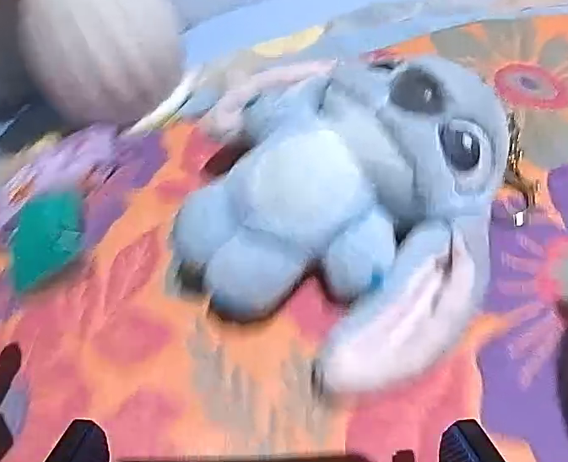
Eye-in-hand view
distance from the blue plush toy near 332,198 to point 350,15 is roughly 199 millimeters
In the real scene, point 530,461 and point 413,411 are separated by 41 millimeters, point to point.
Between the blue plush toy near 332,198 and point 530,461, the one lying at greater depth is the blue plush toy near 332,198.
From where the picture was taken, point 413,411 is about 155 millimeters away.
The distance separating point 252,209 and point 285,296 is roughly 40 millimeters.
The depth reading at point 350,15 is 322 millimeters.
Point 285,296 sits 200 millimeters from the camera.
